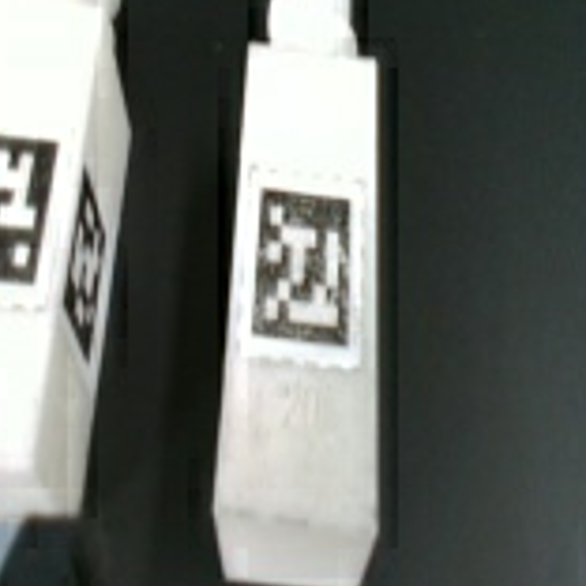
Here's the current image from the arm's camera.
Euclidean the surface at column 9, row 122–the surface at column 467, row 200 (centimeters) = 11.3
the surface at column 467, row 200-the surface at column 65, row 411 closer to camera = surface at column 65, row 411
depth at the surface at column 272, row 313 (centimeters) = 11.7
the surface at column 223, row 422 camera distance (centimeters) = 11.2
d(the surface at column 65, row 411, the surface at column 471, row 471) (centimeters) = 9.2
